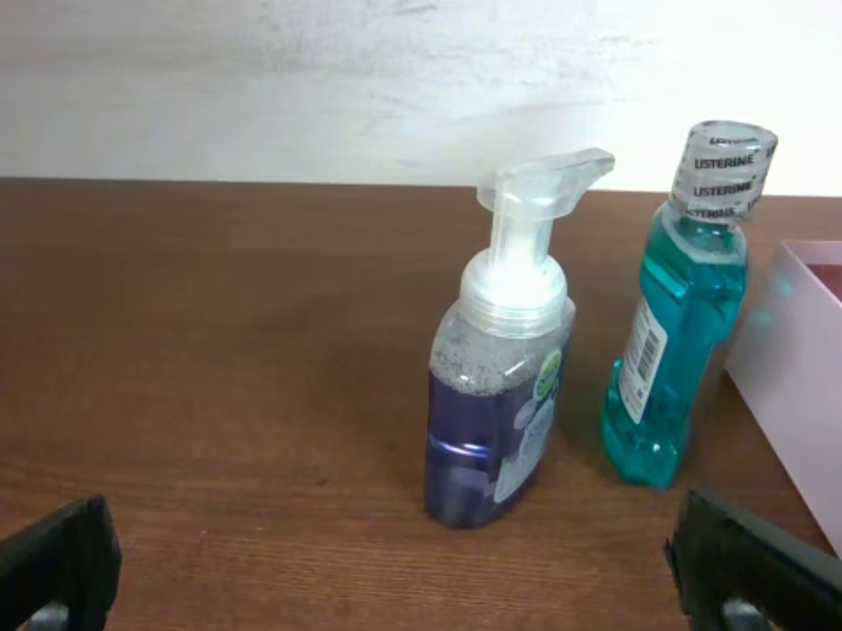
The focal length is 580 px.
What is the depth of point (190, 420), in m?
0.335
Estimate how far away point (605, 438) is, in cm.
30.8
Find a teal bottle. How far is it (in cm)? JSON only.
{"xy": [695, 256], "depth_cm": 23.2}
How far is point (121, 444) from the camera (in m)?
0.319
